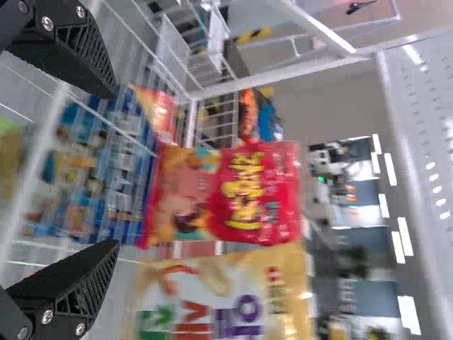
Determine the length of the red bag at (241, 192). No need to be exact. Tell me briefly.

Approximately 216 mm.

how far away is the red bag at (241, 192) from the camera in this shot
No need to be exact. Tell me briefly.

Estimated at 380 mm.

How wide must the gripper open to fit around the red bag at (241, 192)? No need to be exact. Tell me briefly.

Probably around 129 mm.

